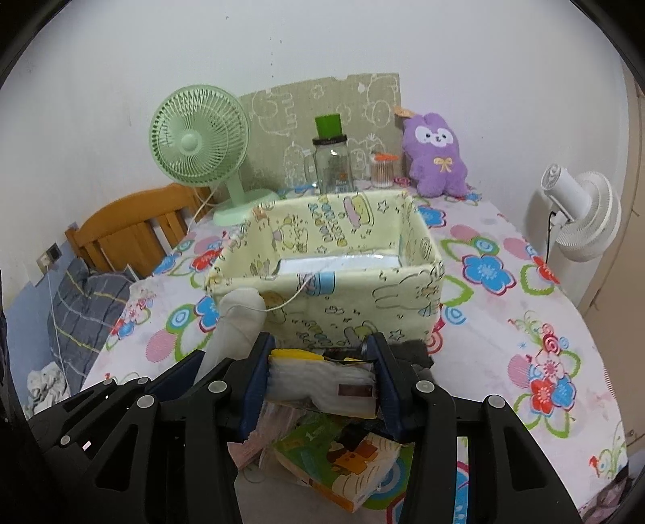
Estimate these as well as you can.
Quick one: how much further out is the spot at column 332, row 126 than the spot at column 190, row 142, in cm? No need to be exact. Return JSON.
Answer:
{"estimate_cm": 7}
How far back from the lens is the spot at column 166, row 254, in cm? No need to be exact. Return JSON.
Answer:
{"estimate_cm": 83}
From where this photo was taken, how far away is the spot at column 517, row 195, in cm? No need to be exact. Return JSON.
Answer:
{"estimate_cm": 56}
what's the real distance the spot at column 332, row 126 to the spot at column 190, row 142
Answer in cm. No need to be exact. Return JSON.
Answer:
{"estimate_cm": 27}
Compute the depth of the spot at column 346, row 125 in camera coordinates. Answer in cm. No need to be exact. Return JSON.
Answer:
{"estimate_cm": 53}
